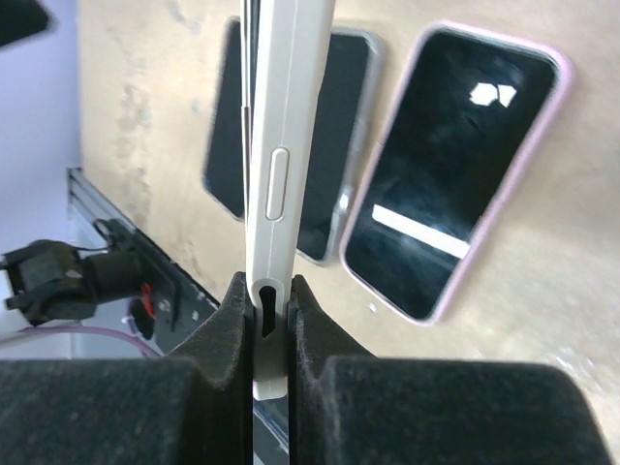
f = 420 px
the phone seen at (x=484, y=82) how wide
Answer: Probably around 7.4 cm.
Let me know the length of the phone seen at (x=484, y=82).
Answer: Roughly 15.1 cm at its longest.
